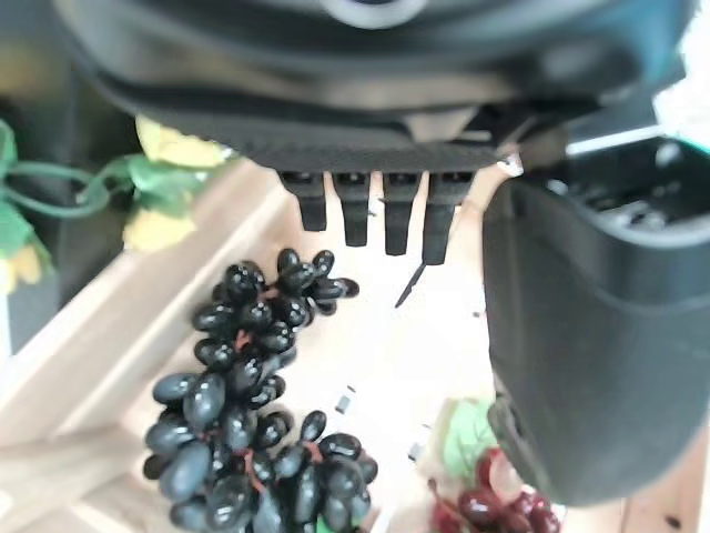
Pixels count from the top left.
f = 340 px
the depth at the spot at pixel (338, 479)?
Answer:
around 205 mm
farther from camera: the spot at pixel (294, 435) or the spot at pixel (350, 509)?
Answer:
the spot at pixel (294, 435)
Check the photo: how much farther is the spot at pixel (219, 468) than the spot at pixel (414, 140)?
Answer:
around 125 mm
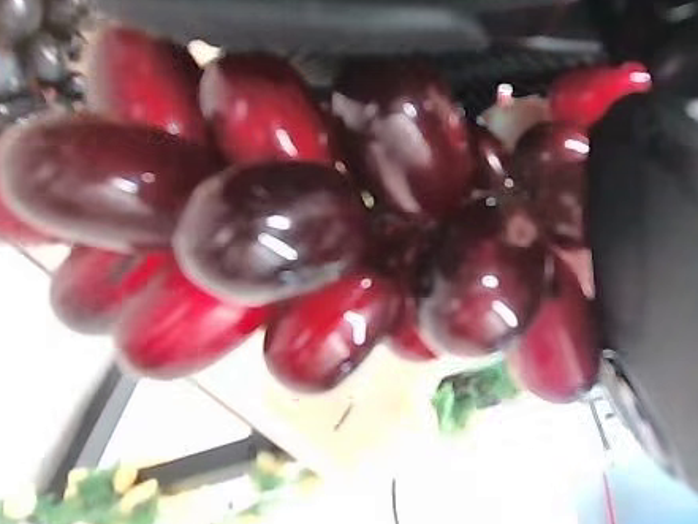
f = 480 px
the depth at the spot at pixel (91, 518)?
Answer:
around 543 mm
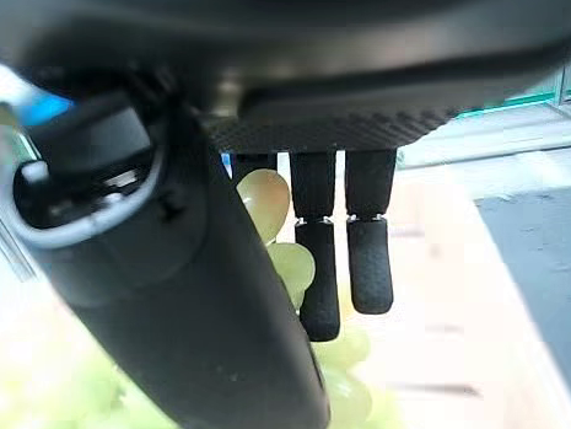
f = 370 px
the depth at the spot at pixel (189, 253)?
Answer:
around 53 mm
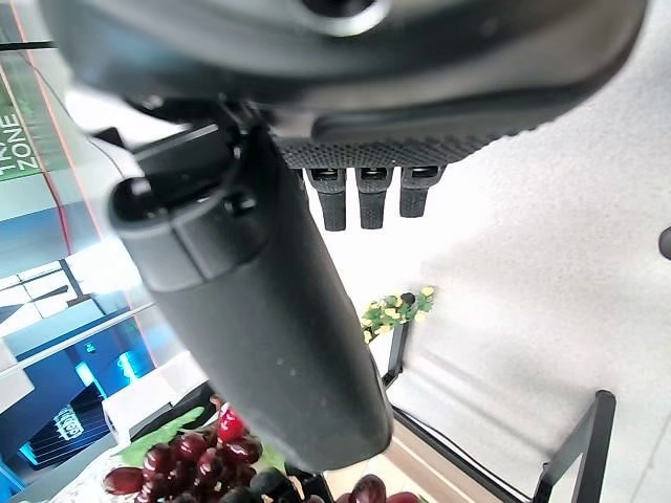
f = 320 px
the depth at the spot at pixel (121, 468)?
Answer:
around 250 mm
